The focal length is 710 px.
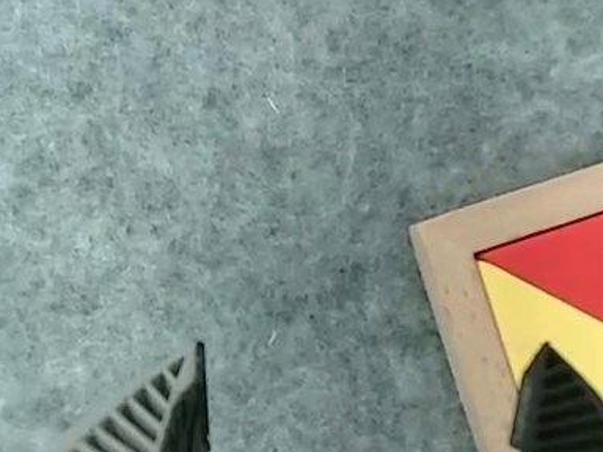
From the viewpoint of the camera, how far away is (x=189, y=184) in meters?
0.14

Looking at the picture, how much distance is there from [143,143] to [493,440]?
0.307 ft

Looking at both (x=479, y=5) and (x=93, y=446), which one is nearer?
(x=93, y=446)

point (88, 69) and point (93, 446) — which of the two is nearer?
point (93, 446)

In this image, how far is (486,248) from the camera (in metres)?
0.14

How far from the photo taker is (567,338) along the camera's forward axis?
14.6 centimetres

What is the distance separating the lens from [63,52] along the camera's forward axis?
0.14 meters

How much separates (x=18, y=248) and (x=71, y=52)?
0.134 ft

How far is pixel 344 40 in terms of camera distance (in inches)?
5.93

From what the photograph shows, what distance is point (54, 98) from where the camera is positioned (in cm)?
14.3

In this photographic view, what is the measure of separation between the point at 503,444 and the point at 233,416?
0.06 metres

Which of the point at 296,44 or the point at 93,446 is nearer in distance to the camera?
the point at 93,446

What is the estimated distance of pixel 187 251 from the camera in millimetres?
144

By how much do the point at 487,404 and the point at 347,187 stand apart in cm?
5.3

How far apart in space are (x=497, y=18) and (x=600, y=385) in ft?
0.26

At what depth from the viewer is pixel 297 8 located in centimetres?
15.0

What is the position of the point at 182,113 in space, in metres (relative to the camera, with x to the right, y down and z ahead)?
(-0.024, -0.023, 0.146)

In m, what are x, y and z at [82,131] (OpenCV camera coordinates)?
(-0.044, -0.019, 0.143)

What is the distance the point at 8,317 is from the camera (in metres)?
0.14

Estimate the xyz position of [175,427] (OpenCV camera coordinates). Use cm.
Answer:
(-1.8, 2.9, 10.0)

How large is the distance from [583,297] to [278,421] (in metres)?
0.07
